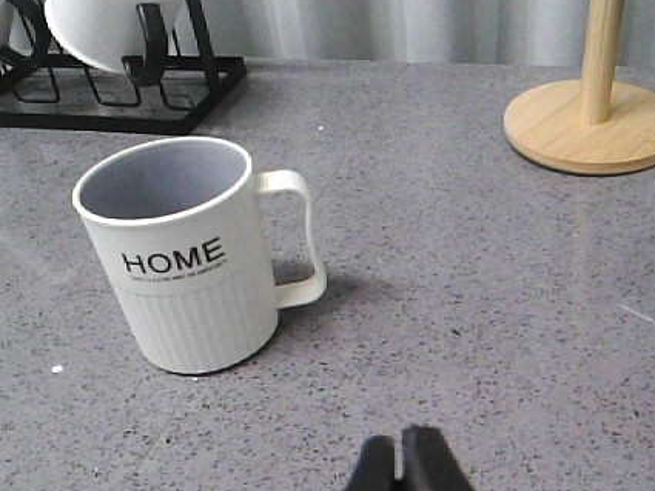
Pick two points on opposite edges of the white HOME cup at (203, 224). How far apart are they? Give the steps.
Real size ≈ 11.6 cm
Edge pixels: (164, 138), (260, 346)
Apparent size = sqrt((260 - 164)^2 + (346 - 138)^2) = 229 px
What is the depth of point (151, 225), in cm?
32.2
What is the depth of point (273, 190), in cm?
36.2
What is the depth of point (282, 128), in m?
0.612
